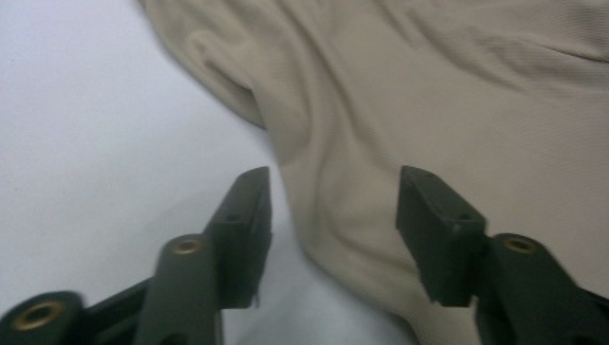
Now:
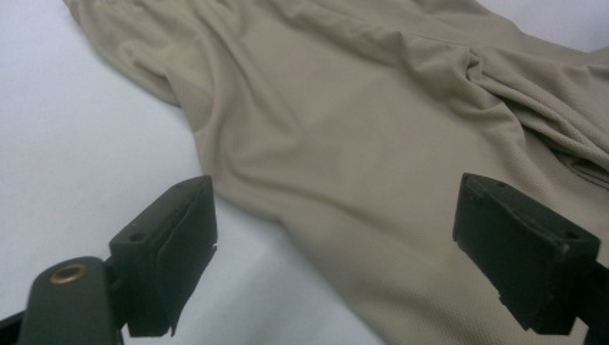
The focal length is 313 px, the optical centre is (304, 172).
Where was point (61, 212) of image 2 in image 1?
[124, 266]
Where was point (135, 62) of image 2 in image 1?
[208, 61]
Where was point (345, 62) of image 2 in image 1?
[460, 84]
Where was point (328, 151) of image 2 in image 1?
hidden
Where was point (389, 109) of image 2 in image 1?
[521, 157]
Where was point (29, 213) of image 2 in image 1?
[87, 264]
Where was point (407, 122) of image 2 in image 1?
[544, 178]
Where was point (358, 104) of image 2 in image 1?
[481, 145]
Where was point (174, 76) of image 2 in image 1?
[258, 88]
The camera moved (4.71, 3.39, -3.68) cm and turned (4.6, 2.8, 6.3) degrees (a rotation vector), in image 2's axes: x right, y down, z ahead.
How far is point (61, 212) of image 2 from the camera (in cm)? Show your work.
In image 1: (124, 266)
Lens distortion: small
Corrected for the turn = (124, 266) rotated by (-4.6, -2.8, -6.3) degrees = (111, 319)
Shift in y = 319 - 212 = 107 px
Pixels from centre = 319 - 172 = 147 px
Depth = (focal length * move down - pixels from centre * move ahead) / shift = (313 * 3.39 - 147 * (-3.68)) / 107 = (1061.07 - (-540.96)) / 107 = 1602.03 / 107 = 15.0 cm
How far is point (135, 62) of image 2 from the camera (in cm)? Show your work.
In image 1: (208, 61)
Lens distortion: small
Corrected for the turn = (208, 61) rotated by (-4.6, -2.8, -6.3) degrees = (183, 99)
Shift in x = 183 - 135 = 48 px
Pixels from centre = 183 - 304 = -121 px
Depth = (focal length * move right - pixels from centre * move ahead) / shift = (313 * 4.71 - (-121) * (-3.68)) / 48 = (1474.23 - 445.28) / 48 = 1028.95 / 48 = 21.4 cm
